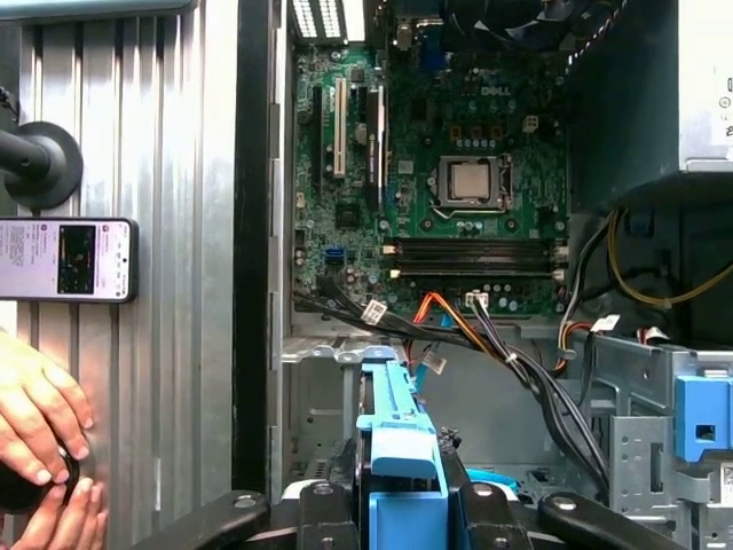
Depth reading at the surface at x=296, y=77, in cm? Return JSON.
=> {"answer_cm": 41.0}
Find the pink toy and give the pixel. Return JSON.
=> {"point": null}
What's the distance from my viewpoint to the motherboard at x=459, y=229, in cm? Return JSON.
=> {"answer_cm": 40.6}
